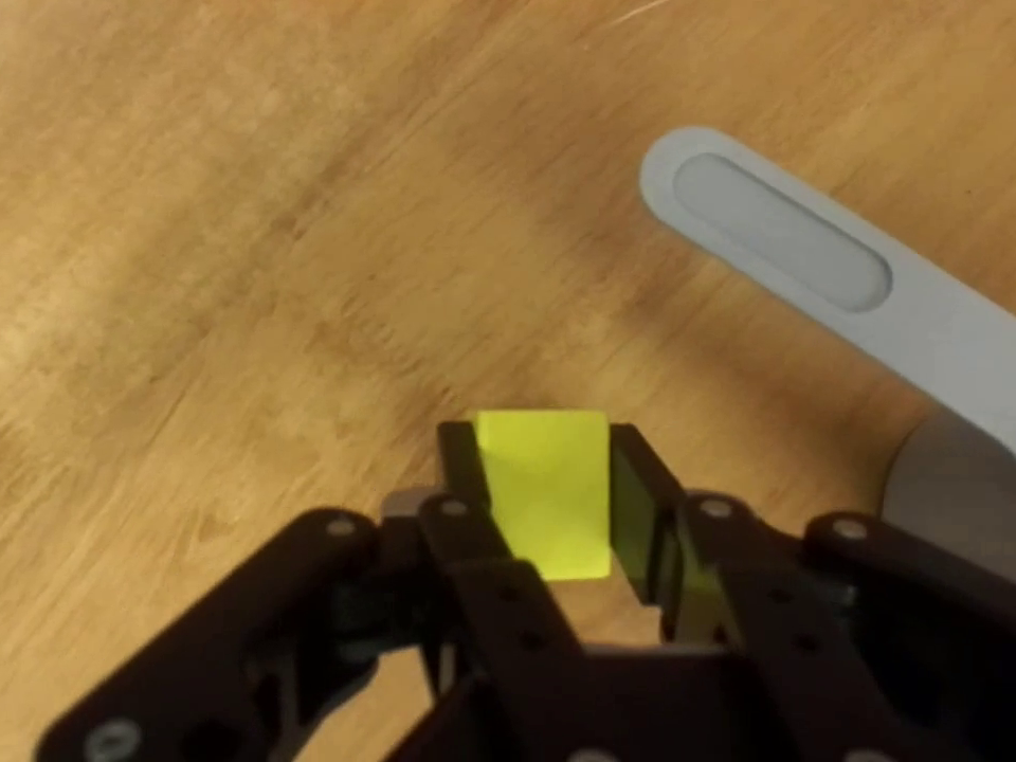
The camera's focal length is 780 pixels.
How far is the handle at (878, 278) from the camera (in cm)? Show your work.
Physical span ≈ 1.8 cm
Edges: (841, 336), (901, 244)
Span in the image = √((901 - 841)² + (336 - 244)²) = 110 px
Depth = focal length · physical span / span in the image = 780 · 1.8 / 110 = 12.8 cm
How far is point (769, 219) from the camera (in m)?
0.135
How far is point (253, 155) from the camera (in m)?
0.194
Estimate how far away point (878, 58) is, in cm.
19.1
